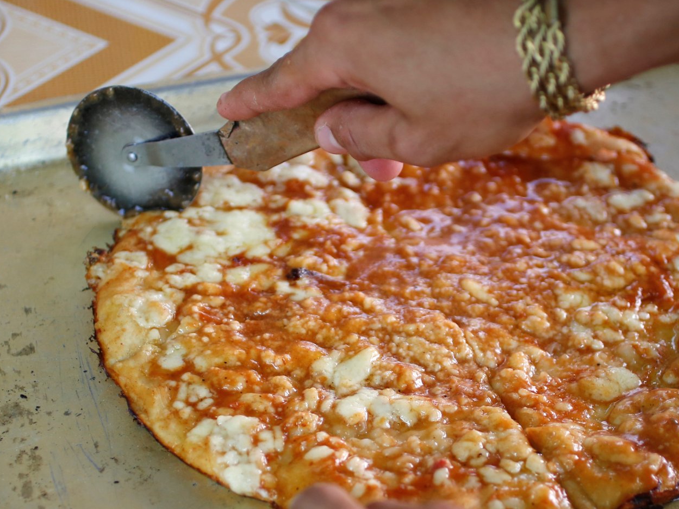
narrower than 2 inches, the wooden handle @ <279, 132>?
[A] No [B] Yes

[B]

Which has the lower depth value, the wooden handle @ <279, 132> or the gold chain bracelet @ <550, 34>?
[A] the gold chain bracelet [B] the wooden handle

[A]

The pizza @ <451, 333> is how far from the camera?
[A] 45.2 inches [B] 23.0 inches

[B]

